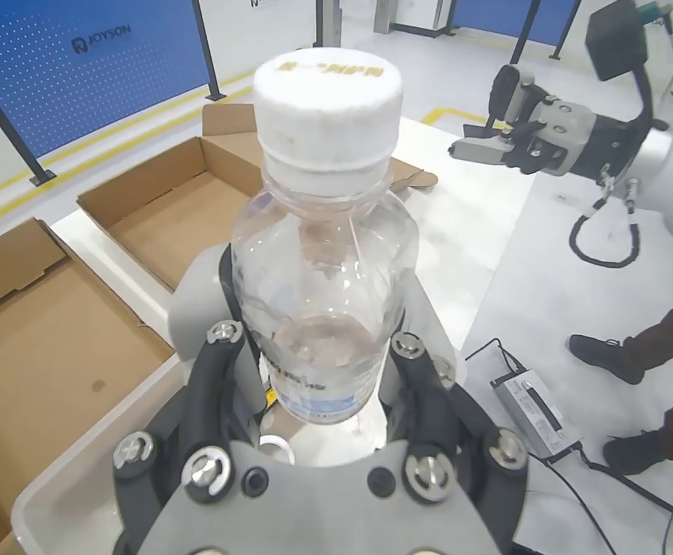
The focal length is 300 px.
Looking at the bottle seen at 324,275 and point 28,491, what sits nearer the lens is the bottle seen at 324,275.
Along the camera's viewing axis, point 402,27 is three thousand seven hundred fifty millimetres out.
The distance separating point 402,27 and the bottle seen at 324,275 is roughly four thousand nine hundred seventy-two millimetres.
The estimated depth of point 234,38 from the camera is two thousand four hundred seven millimetres.
The estimated distance from point 28,491 to point 464,83 is three thousand six hundred sixteen millimetres.
